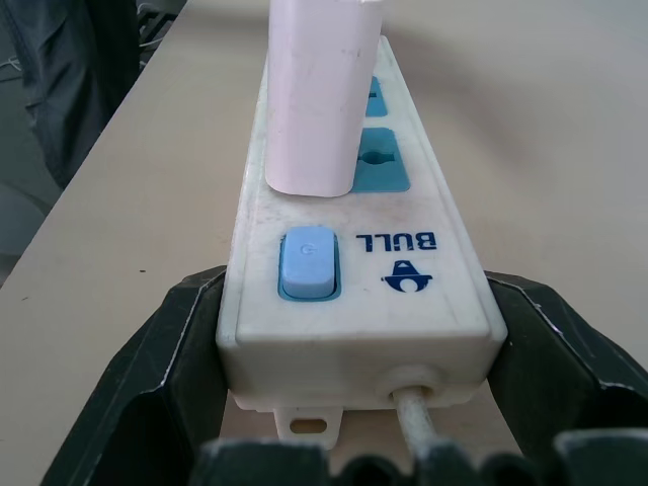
Question: From the camera, how far is the blue switch at pixel (306,263)? Reply in plain English.
Answer: It's 7.9 cm away.

Question: Less than 10 cm between the lens and the point at (247,385)? Reply YES or NO.
Answer: YES.

Question: Where along the depth axis is the point at (158,75), counting from the camera? Reply in plain English.
Answer: I'd say 23.6 cm.

